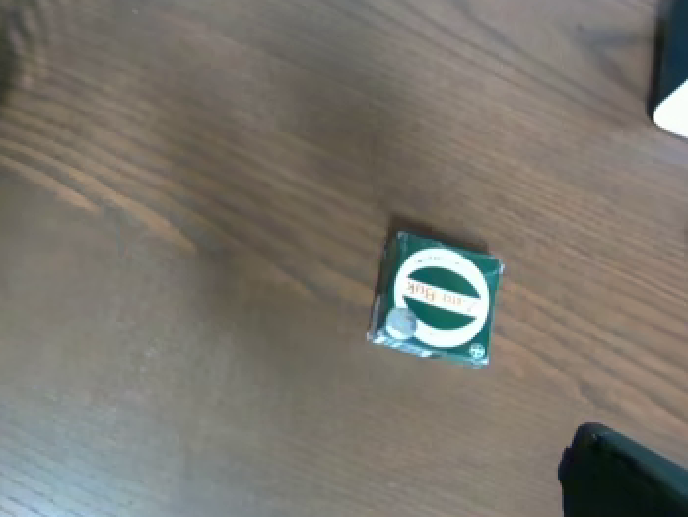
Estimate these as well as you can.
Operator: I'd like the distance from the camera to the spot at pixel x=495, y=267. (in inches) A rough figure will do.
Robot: Estimated at 15 inches.
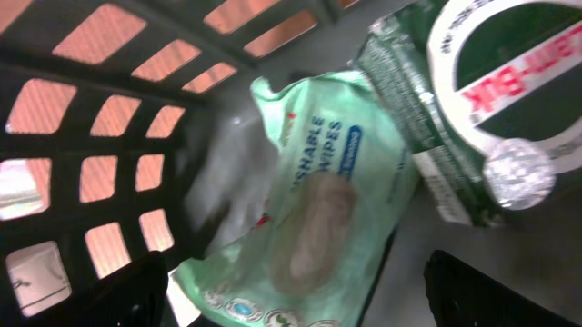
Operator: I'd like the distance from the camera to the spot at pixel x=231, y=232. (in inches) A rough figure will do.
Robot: Estimated at 6 inches.
